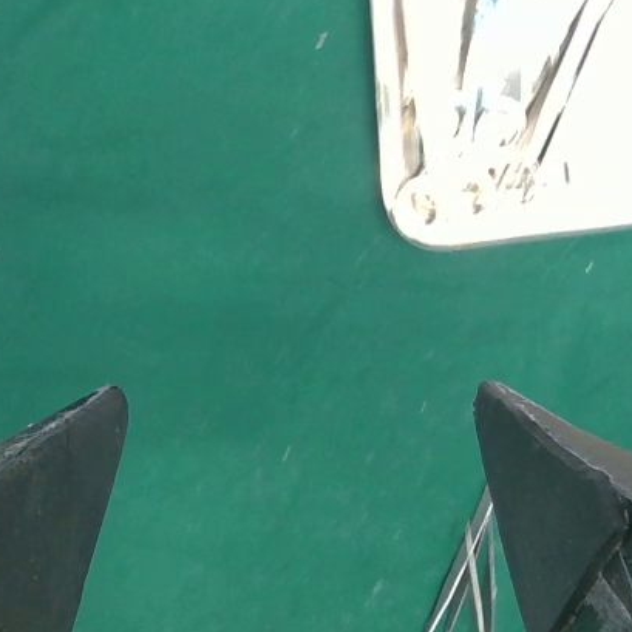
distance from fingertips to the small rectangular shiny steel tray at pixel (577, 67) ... 27.2 cm
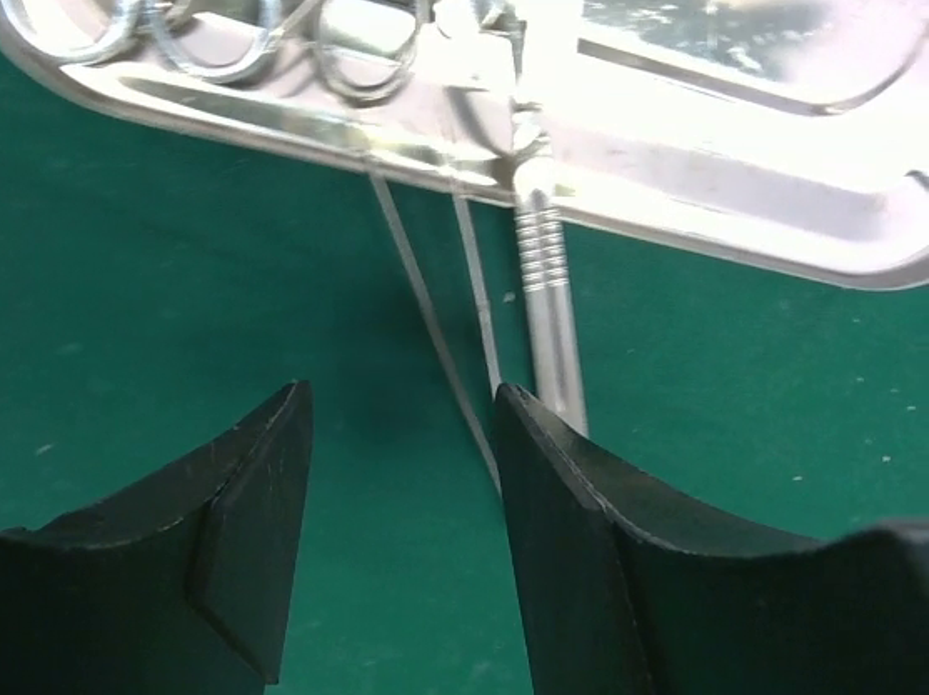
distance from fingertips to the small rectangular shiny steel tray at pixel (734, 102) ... 10.4 cm
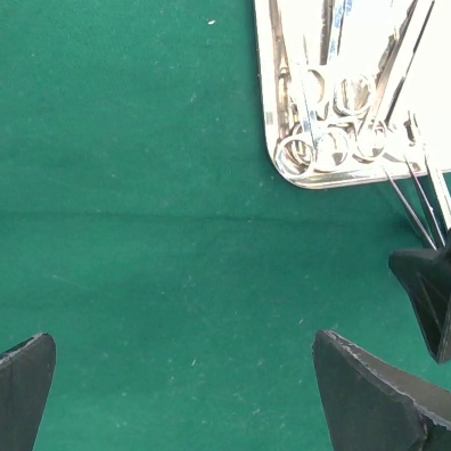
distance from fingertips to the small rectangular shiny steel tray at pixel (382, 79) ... 24.6 cm
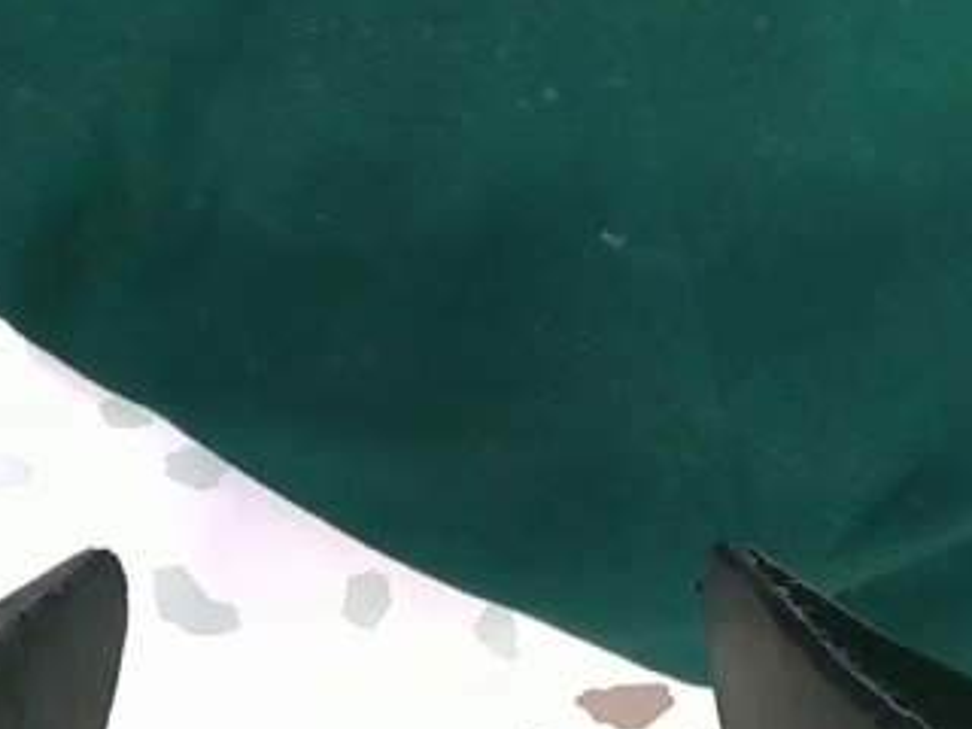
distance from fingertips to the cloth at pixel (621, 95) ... 8.9 cm
